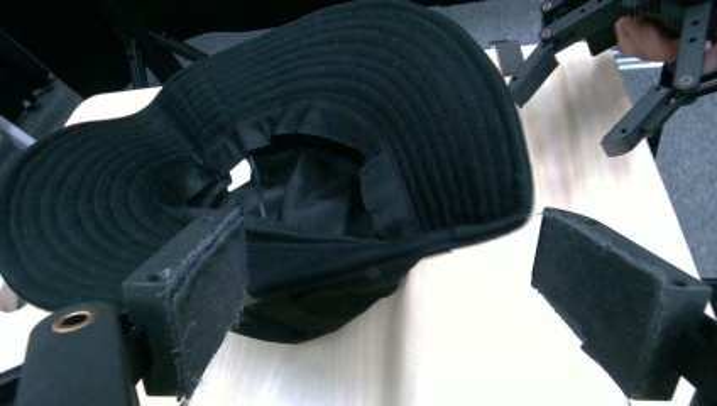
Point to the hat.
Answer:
(322, 159)

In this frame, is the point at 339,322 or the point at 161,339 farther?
the point at 339,322

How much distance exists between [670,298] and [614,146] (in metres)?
0.18

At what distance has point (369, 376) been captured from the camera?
230mm

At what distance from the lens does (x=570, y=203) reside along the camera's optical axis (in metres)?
0.26

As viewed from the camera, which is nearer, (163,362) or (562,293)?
(163,362)

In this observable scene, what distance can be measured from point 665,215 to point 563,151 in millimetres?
78

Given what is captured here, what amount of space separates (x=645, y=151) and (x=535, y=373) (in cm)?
18.5

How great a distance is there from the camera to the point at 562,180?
27.2cm

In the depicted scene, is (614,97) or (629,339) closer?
(629,339)

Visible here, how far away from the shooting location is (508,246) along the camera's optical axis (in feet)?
0.83

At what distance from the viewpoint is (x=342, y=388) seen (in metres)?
0.23

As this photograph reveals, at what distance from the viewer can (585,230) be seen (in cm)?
7.9

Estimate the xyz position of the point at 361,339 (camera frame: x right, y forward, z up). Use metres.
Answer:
(0.001, 0.243, -0.090)

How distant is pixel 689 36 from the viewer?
0.20 m

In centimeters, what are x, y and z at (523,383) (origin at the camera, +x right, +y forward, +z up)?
(9.5, 21.1, -10.4)

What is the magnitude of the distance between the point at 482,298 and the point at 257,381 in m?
0.16

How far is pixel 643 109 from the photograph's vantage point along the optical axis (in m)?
0.20
